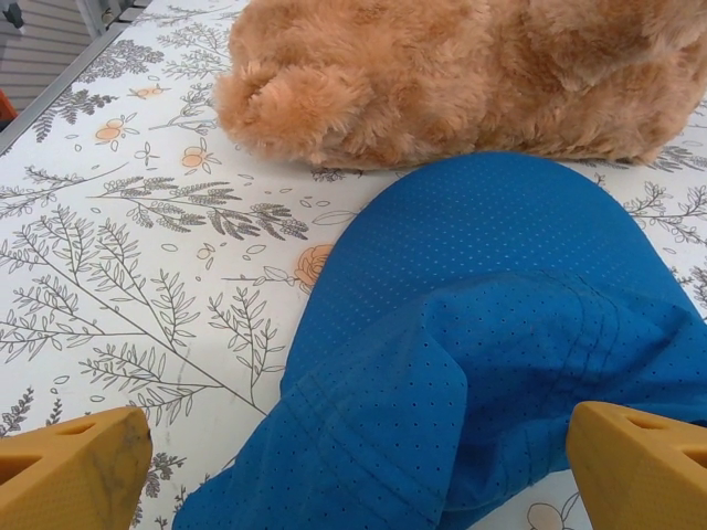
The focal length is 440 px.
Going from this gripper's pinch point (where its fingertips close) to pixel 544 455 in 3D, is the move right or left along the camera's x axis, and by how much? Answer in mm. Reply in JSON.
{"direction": "right", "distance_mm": 44}

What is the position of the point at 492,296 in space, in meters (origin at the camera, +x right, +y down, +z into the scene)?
(0.037, 0.008, 0.111)

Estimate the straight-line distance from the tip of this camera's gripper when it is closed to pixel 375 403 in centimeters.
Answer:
0.6

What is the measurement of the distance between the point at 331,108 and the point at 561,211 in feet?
0.334

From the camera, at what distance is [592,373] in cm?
11.1

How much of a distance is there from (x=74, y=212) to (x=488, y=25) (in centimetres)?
21.0

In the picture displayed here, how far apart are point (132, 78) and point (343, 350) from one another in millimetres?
267

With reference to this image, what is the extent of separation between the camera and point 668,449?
6.8 cm

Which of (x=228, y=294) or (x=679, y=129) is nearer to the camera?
(x=228, y=294)

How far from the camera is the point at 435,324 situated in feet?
0.342

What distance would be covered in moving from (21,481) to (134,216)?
0.168 metres

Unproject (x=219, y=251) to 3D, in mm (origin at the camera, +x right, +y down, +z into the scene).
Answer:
(-59, -6, 200)

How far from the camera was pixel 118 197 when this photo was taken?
22.0cm

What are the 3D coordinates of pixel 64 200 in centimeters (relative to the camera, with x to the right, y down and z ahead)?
(-14.3, -3.3, 21.8)

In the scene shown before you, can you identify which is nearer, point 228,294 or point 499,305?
point 499,305

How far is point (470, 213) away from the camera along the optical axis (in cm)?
17.5

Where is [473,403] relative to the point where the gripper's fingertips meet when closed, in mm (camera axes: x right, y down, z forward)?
(29, -1, 14)

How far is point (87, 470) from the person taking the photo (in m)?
0.075

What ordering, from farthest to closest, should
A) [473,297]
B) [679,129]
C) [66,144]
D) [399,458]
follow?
[66,144] > [679,129] > [473,297] > [399,458]

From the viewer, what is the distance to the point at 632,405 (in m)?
0.108

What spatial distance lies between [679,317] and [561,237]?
0.055 m

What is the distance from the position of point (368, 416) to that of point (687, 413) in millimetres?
73

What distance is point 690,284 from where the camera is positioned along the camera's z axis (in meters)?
0.197

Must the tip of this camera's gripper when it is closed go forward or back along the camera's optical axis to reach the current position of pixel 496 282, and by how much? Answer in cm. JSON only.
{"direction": "forward", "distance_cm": 2.2}

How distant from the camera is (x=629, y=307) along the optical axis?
0.118m

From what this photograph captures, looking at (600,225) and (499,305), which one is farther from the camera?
(600,225)

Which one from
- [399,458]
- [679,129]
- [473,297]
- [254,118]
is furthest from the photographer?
[679,129]
